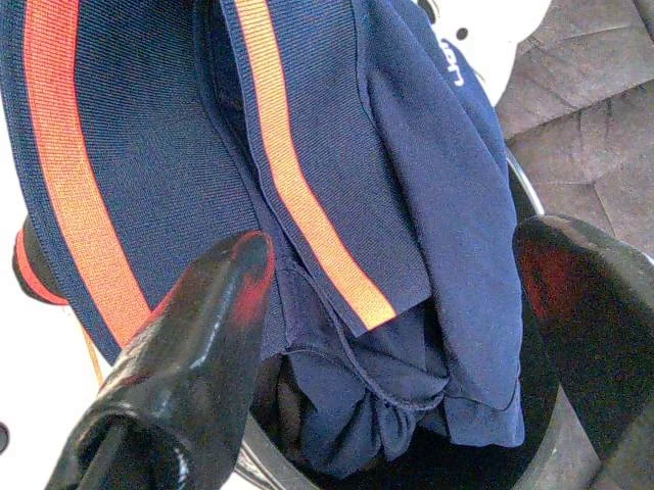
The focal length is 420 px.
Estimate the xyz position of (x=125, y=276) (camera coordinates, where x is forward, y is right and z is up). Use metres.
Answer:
(0.124, -0.061, -0.011)

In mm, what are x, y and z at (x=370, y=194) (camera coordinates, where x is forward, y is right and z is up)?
(155, 16, 18)

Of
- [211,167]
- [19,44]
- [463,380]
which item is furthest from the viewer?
[463,380]

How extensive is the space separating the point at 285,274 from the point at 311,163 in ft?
0.135

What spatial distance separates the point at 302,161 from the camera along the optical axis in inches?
5.54

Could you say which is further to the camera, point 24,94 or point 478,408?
point 478,408

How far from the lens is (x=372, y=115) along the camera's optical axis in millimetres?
151

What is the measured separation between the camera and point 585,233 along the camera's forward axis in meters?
0.082

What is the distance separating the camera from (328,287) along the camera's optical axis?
156 mm

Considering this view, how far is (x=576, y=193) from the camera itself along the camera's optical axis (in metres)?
0.762

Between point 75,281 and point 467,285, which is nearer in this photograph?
point 75,281

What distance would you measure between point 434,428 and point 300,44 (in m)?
0.212

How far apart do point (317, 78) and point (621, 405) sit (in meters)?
0.117

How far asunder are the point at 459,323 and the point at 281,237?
3.46 inches

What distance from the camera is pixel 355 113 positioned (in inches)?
5.79

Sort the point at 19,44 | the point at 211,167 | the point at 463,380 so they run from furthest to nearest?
1. the point at 463,380
2. the point at 211,167
3. the point at 19,44

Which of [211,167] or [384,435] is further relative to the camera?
[384,435]

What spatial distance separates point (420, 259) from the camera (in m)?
0.165

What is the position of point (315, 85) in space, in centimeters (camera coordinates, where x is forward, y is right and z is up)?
(13.5, -0.4, 5.1)

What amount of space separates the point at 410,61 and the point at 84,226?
0.119m

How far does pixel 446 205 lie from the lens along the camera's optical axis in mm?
164

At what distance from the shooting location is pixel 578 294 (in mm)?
76
